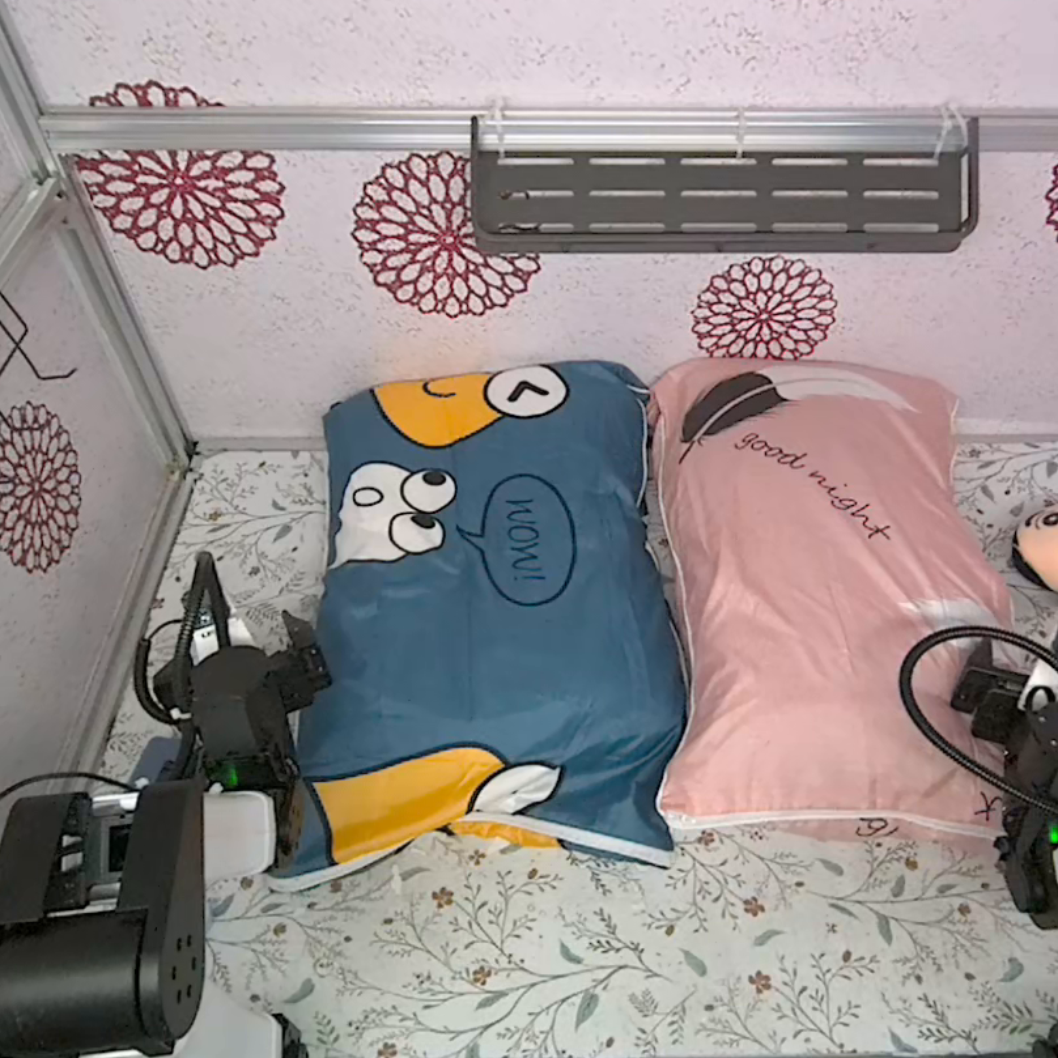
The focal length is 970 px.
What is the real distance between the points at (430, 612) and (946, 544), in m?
0.524
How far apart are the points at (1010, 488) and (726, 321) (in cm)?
40.6
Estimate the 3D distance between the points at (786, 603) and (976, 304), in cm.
48.6
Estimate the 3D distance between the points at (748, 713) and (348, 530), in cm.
49.3
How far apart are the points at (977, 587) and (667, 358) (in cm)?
46.2
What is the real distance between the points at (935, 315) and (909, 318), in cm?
3.0
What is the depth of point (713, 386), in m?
1.129
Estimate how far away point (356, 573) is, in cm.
102.9
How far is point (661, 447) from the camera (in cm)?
116.6
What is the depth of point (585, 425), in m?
1.130
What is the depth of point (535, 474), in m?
1.089
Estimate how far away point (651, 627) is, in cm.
97.2
